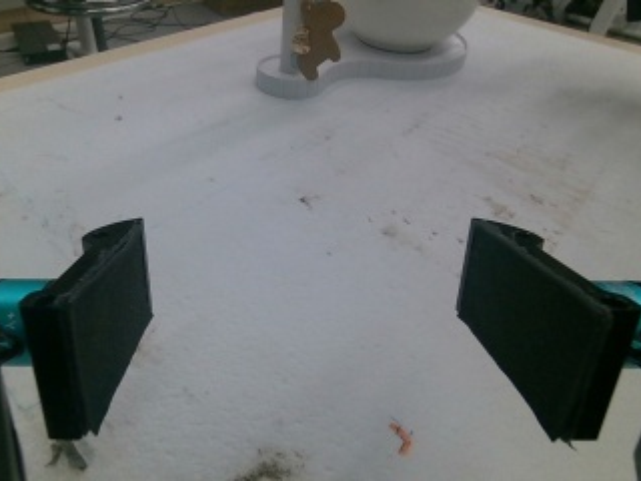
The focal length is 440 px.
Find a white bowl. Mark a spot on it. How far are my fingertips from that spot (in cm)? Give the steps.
Where the fingertips would meet: pixel (303, 269), depth: about 11.4 cm
White bowl: pixel (399, 25), depth: about 36.9 cm
Forward = object depth - fingertip depth = 36.9 - 11.4 = 25.5 cm
Right of the fingertips: about 10.4 cm
Down from the fingertips: about -19.2 cm
Straight-line distance = sqrt(forward^2 + right^2 + down^2) = sqrt(25.5^2 + 10.4^2 + (-19.2)^2) = 33.6 cm
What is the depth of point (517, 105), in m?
0.373
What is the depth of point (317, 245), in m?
0.228
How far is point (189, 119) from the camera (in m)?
0.320
